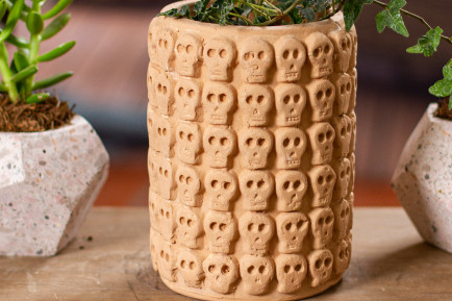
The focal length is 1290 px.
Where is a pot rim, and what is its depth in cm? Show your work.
Position in the image: (253, 28)
Opposite edges: (157, 16), (355, 28)
Size in pixels = √((355 − 157)² + (28 − 16)²) = 198 px
Physical size ≈ 14.1 cm
Depth = focal length × physical size ÷ size in pixels = 1290 × 14.1 ÷ 198 = 91.9 cm
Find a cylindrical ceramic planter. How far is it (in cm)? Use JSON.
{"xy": [250, 158], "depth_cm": 88.5}
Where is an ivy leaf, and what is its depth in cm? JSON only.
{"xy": [393, 14], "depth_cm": 90.0}
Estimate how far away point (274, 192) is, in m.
0.895
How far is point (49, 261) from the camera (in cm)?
98.6
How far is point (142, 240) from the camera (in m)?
1.035
